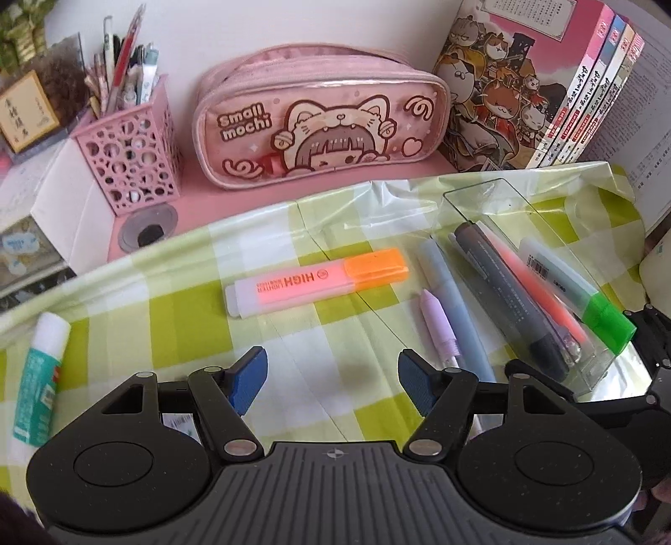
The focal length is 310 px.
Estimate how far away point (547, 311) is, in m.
0.186
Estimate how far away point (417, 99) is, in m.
0.227
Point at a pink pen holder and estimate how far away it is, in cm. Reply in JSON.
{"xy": [132, 164], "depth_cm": 20.6}
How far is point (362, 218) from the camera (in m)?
0.236
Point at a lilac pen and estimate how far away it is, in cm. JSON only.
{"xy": [438, 323], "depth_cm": 18.5}
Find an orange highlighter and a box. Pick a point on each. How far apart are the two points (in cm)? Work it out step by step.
Orange highlighter: at (319, 283), depth: about 19.5 cm
Box: at (495, 201), depth: about 24.0 cm
Difference across the image: about 16.4 cm
Depth difference = 24.0 - 19.5 = 4.5 cm
Distance = sqrt(difference across the image^2 + depth difference^2) = sqrt(16.4^2 + 4.5^2) = 17.0 cm
